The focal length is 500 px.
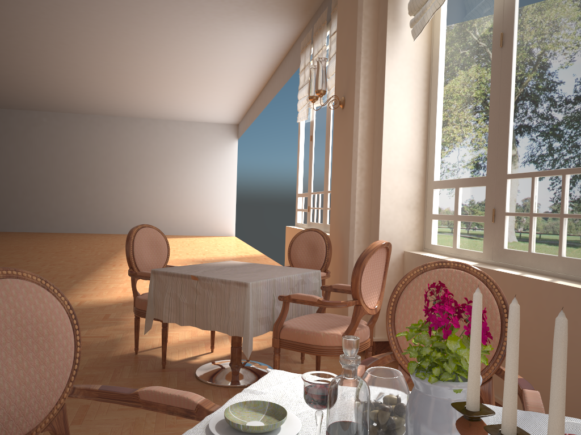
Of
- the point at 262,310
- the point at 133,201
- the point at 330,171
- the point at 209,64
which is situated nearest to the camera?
the point at 262,310

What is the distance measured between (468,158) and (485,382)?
192 centimetres

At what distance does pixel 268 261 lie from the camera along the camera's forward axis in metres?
10.1

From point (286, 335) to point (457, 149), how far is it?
5.45 ft

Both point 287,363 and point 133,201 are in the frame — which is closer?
point 287,363

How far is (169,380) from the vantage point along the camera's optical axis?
3.10 metres

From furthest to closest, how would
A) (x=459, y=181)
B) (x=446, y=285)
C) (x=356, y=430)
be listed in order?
(x=459, y=181) > (x=446, y=285) > (x=356, y=430)

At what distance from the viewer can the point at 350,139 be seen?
387cm

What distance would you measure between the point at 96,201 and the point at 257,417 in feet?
56.9

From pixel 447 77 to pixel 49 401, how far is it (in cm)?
315

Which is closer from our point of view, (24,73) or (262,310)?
(262,310)

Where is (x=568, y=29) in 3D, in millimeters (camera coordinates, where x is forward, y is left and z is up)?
(2369, -1310, 914)

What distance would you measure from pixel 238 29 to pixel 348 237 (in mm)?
5693

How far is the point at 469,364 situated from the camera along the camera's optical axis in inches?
23.9

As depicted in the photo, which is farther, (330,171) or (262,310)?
(330,171)

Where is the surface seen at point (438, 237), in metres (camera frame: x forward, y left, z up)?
(3.52, -1.04, -0.10)

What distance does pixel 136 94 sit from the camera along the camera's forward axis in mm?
13553

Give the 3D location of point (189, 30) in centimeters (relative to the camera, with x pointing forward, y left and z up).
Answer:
(840, 169, 323)

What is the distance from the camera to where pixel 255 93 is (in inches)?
510

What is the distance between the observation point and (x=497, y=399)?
2537 millimetres

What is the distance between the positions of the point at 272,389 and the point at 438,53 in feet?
10.2

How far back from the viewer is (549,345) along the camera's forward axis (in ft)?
7.27

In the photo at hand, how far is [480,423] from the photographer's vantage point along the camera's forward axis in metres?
0.60
